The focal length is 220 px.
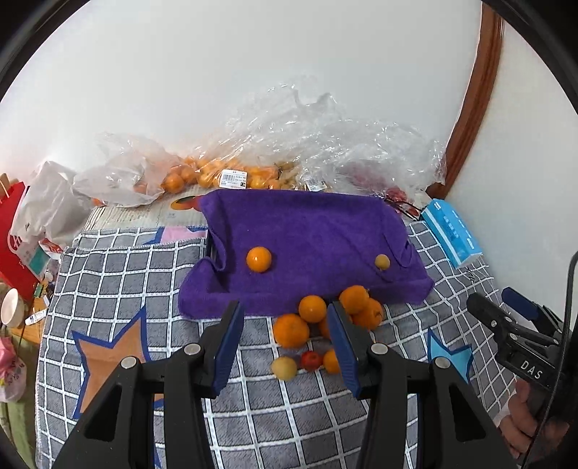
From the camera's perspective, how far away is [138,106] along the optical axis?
0.314 m

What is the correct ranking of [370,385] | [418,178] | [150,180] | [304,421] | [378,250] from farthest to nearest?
[418,178] → [378,250] → [150,180] → [304,421] → [370,385]

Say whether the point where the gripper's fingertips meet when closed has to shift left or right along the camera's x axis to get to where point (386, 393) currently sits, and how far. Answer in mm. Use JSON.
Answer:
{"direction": "right", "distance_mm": 32}

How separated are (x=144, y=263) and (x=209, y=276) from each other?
0.123 metres

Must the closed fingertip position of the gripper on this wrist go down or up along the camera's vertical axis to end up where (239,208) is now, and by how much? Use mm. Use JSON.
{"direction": "up", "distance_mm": 107}

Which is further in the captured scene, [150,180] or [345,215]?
[345,215]

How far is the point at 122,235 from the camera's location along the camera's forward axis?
0.984 ft

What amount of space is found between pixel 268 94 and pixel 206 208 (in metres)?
0.222

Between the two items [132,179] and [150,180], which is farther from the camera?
[150,180]

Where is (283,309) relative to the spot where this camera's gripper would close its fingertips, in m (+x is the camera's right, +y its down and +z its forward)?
(-0.002, 0.035, 0.128)

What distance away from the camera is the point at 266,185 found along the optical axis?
0.405 metres

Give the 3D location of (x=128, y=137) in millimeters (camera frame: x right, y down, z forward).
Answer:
(-234, -170, 238)

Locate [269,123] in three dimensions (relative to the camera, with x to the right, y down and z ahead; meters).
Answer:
(-0.029, -0.241, 0.371)

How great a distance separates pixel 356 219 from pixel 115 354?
17.63 inches

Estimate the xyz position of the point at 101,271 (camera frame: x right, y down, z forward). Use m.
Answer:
(-0.283, 0.031, 0.254)

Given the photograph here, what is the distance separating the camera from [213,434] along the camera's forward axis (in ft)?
0.516

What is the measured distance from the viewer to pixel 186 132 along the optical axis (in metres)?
0.392

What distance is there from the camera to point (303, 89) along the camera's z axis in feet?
1.226

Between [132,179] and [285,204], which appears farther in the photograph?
[285,204]

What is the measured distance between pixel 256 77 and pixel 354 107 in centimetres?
22.9

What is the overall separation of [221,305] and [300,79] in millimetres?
442

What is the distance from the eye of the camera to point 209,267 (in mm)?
257

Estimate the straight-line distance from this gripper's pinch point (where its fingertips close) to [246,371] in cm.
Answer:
13.5

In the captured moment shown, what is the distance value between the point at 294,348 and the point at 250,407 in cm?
8.7

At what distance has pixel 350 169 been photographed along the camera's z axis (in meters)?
0.391

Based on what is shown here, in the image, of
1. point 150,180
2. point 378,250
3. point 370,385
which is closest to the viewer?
point 370,385

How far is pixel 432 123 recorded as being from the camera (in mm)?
454
